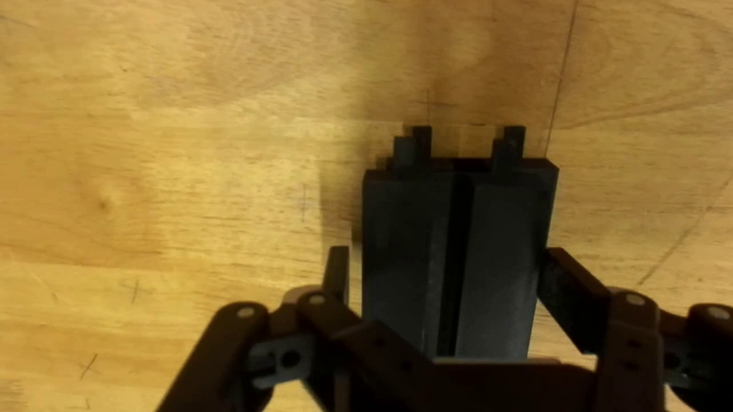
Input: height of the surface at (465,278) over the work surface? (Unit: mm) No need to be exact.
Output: It's 28 millimeters up.
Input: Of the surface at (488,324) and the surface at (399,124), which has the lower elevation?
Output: The surface at (399,124) is lower.
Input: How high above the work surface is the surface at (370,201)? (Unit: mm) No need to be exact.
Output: Its height is 27 millimeters.
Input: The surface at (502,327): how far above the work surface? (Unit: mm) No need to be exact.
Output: It's 30 millimeters up.
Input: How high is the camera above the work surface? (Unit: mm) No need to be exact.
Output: It's 167 millimeters up.
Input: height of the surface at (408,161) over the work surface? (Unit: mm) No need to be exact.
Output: It's 18 millimeters up.
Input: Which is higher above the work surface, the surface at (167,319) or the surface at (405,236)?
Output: The surface at (405,236) is higher.
